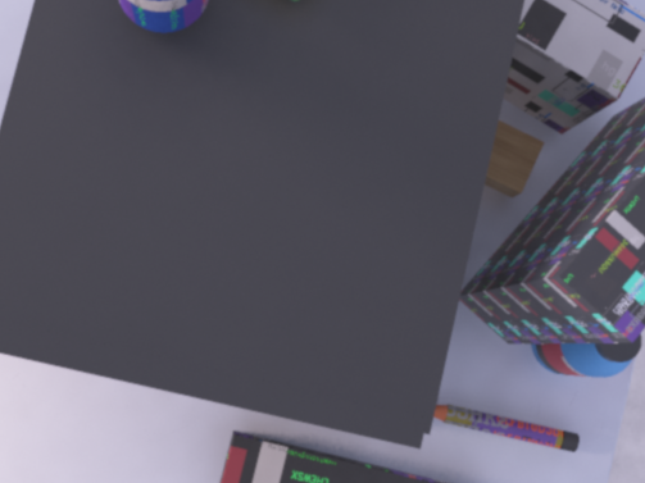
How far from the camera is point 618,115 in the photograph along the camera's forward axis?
1046mm

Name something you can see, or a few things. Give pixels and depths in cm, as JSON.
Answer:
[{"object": "box", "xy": [573, 46], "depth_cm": 91.9}]

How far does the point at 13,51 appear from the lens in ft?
3.42

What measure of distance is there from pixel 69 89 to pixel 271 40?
118mm

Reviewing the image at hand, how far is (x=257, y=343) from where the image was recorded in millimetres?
755

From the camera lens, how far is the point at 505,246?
1027 mm

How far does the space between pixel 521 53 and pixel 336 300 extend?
28.1 centimetres

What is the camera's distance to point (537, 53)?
3.025 ft

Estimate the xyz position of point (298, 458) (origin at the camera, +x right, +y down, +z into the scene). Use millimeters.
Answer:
(-18, 161, 997)

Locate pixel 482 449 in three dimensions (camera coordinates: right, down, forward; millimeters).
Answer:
(126, 163, 1047)

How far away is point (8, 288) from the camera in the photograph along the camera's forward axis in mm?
747

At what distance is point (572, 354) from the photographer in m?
0.95

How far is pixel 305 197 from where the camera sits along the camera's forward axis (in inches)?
30.08
